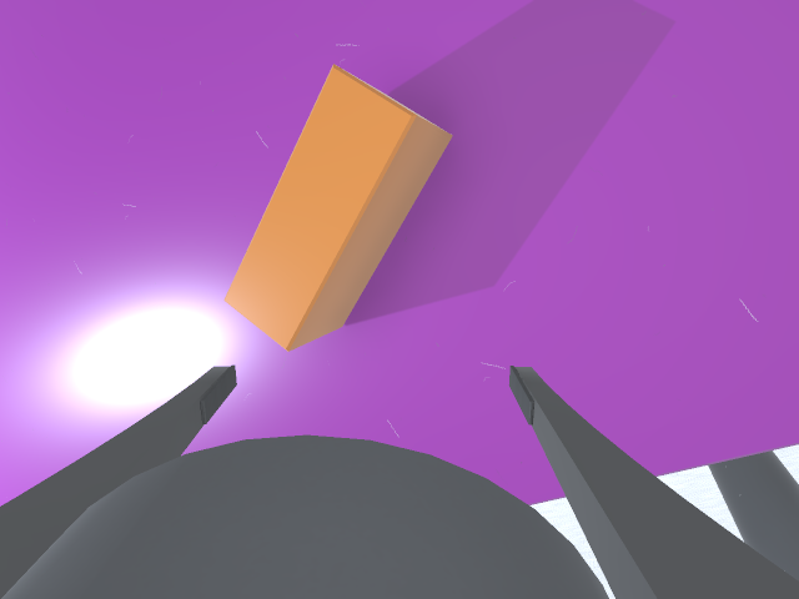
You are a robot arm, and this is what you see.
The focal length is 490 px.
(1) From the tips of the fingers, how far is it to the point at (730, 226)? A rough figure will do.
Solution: 7 inches.
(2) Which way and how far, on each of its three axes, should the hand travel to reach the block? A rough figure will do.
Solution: 1 inch to the left, then 2 inches up, then 3 inches forward.
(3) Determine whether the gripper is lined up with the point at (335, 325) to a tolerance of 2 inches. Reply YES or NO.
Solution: YES.
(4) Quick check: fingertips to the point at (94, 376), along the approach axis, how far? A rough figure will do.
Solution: 9 inches.
